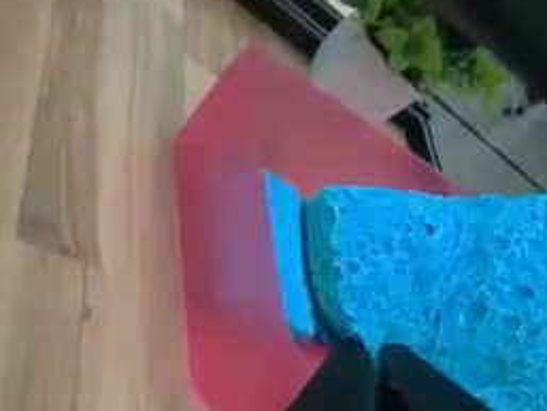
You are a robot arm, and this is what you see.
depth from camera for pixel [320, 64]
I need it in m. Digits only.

0.575

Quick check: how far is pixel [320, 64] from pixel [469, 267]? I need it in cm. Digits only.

48.1

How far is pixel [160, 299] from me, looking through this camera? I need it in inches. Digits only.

13.0

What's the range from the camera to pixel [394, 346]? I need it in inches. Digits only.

4.0

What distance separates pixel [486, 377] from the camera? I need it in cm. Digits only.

10.3

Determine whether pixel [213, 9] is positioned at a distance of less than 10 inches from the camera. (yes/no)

No

